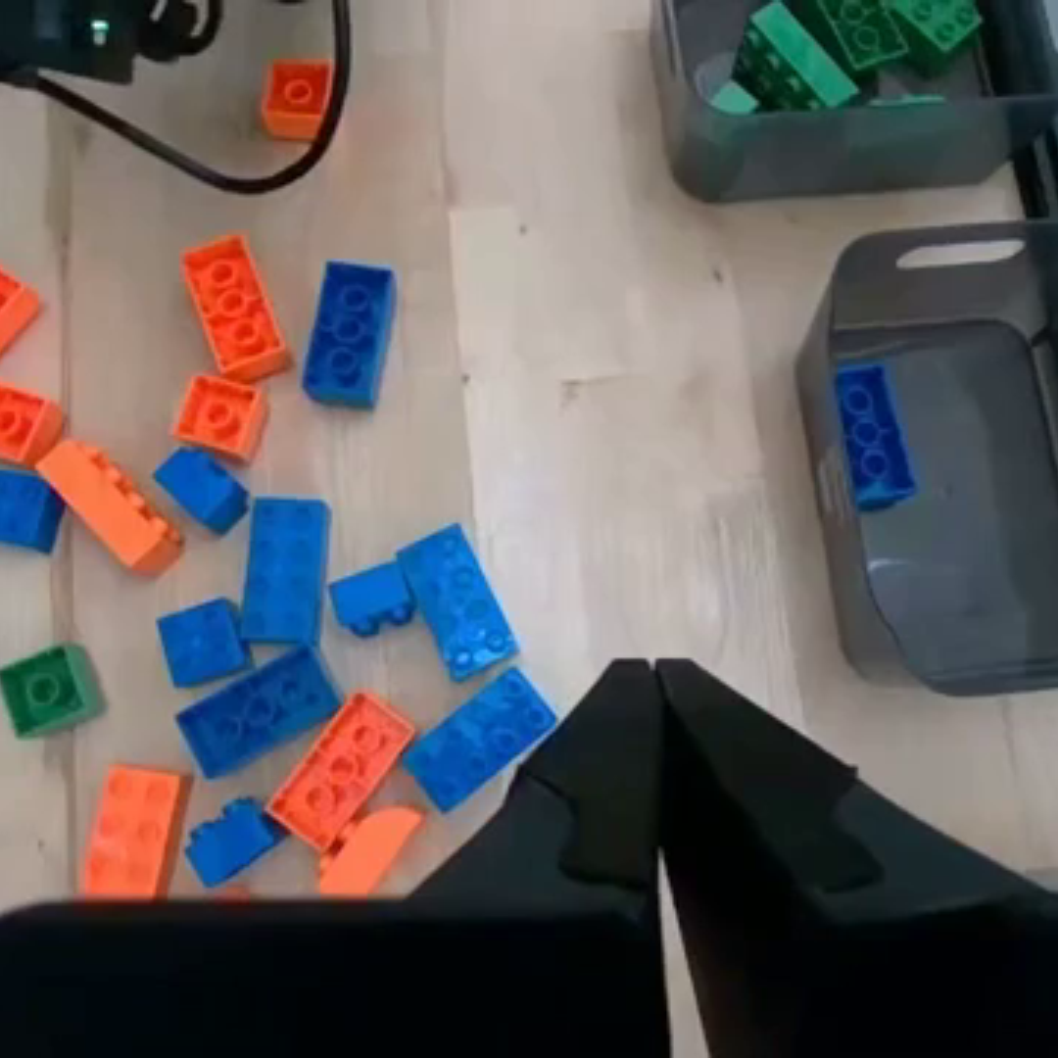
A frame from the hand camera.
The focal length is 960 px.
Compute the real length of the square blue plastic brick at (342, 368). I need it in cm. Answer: It's about 7.0 cm long.
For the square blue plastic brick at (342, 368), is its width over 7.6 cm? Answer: No
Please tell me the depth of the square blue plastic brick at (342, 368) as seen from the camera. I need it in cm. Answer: Maybe 44.5 cm.
